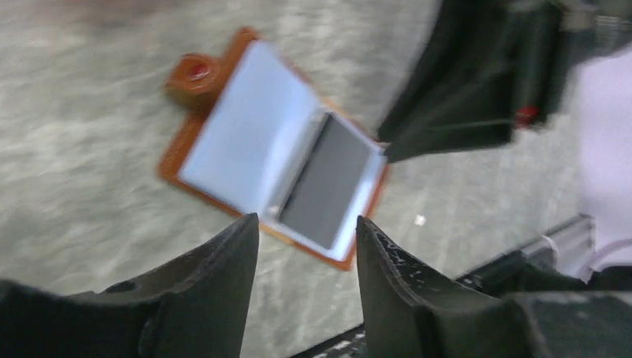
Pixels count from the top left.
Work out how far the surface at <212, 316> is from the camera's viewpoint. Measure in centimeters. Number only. 8.6
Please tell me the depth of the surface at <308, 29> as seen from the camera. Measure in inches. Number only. 10.0
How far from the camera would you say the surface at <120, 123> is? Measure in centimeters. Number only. 18.6
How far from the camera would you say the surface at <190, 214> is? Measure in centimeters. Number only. 21.0
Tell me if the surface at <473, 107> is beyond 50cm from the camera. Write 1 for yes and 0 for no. 0
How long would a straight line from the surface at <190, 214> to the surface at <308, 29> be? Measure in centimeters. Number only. 14.9
